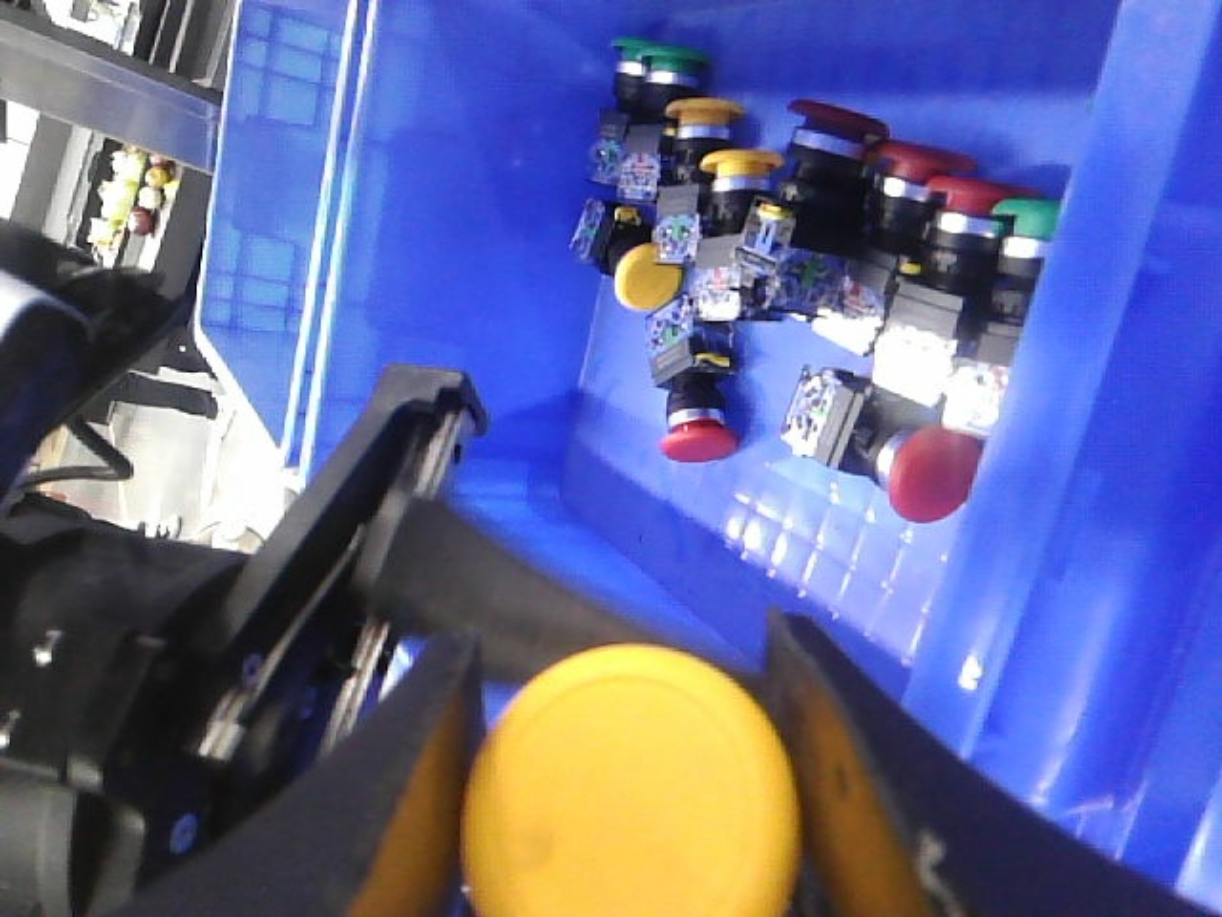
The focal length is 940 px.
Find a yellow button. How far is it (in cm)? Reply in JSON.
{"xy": [631, 791], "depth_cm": 10.0}
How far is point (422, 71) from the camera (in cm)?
49.9
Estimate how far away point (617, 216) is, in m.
0.514
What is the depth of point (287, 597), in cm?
16.9
